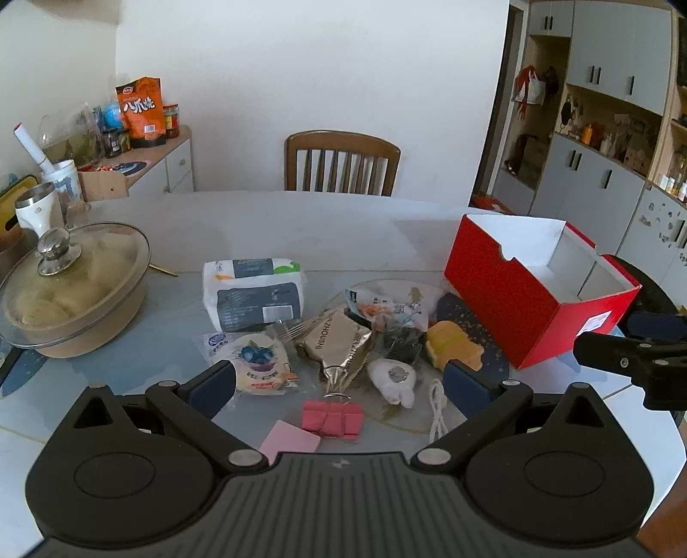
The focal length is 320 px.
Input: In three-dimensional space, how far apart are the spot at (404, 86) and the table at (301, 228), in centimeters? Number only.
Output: 95.4
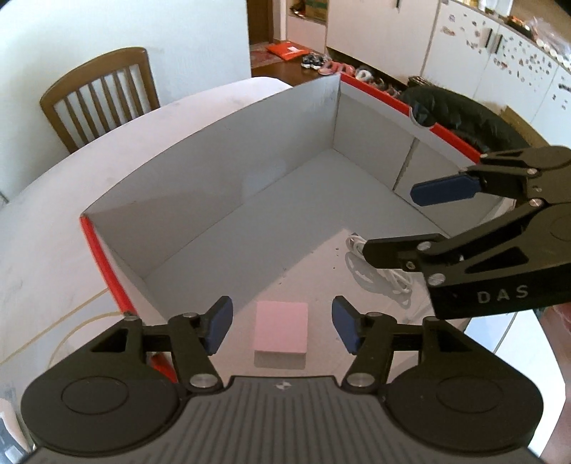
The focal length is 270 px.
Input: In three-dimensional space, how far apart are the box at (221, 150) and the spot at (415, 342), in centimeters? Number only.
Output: 20.0
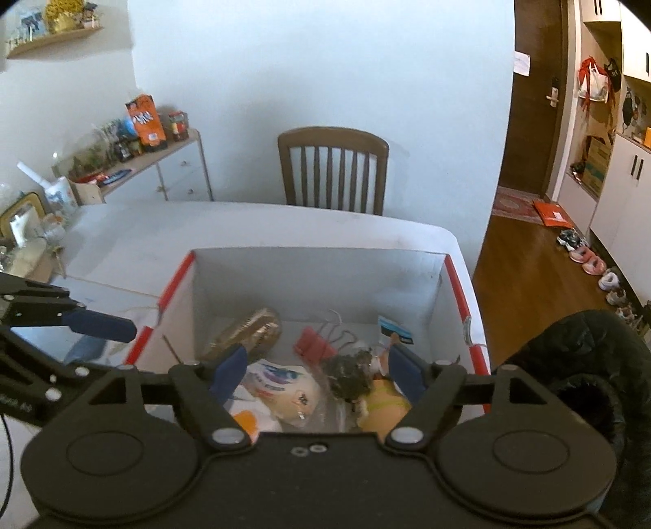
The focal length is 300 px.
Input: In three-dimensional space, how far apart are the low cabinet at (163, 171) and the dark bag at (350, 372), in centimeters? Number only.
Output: 112.2
